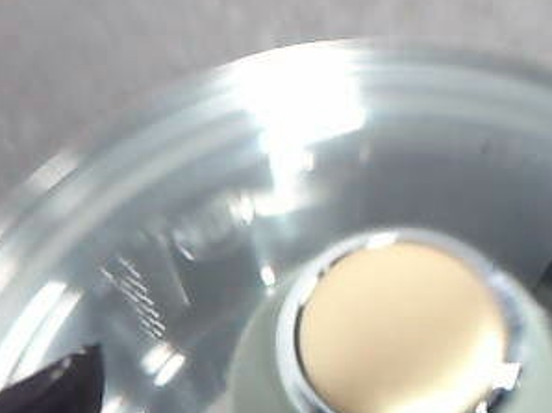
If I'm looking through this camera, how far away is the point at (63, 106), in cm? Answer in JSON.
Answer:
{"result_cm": 44}
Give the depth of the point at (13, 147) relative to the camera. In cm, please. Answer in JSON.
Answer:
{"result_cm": 43}
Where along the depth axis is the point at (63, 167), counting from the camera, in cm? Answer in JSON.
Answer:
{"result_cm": 26}
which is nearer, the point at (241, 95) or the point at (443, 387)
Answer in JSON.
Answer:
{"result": "point at (443, 387)"}
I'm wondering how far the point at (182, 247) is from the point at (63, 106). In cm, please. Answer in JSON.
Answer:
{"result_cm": 22}
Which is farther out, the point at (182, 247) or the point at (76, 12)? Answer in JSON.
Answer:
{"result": "point at (76, 12)"}
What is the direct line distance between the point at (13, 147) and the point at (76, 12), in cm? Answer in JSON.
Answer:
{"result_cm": 9}
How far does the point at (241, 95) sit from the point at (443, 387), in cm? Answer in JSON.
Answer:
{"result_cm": 13}
